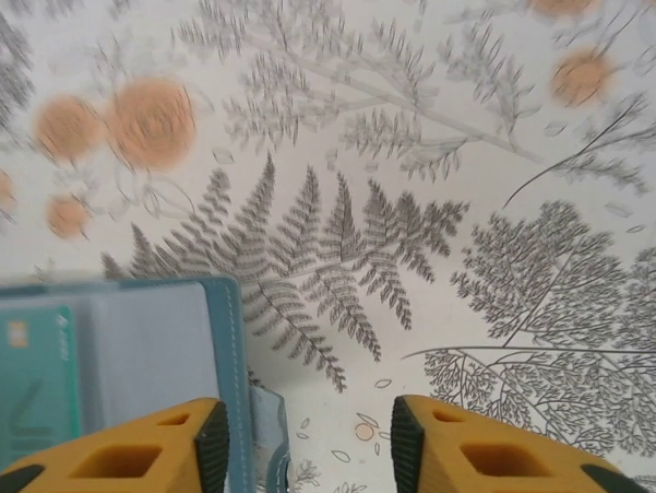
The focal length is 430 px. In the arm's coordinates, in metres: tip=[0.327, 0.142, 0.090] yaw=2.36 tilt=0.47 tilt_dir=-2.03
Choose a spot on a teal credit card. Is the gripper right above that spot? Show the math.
Teal credit card: at (21, 350)
Spot straight below the gripper: (342, 340)
Offset right in the image ≈ -0.136 m
Offset up in the image ≈ -0.004 m
Image right, in the arm's axes = (cos(yaw), sin(yaw)) = (cos(2.36), sin(2.36)) = (-0.710, 0.704)
Image up, in the arm's axes = (-sin(yaw), cos(yaw)) = (-0.704, -0.710)
Move = offset right * image right + offset up * image up = -0.136 * (-0.710, 0.704) + (-0.004) * (-0.704, -0.710) = (0.099, -0.093) m
New position = tip + move = (0.327, 0.142) + (0.099, -0.093) = (0.426, 0.049) m
Length of the move = sqrt(0.099^2 + (-0.093)^2) = 0.136 m
Lined up (within 0.02 m)? 0.136 >= 0.02, so no
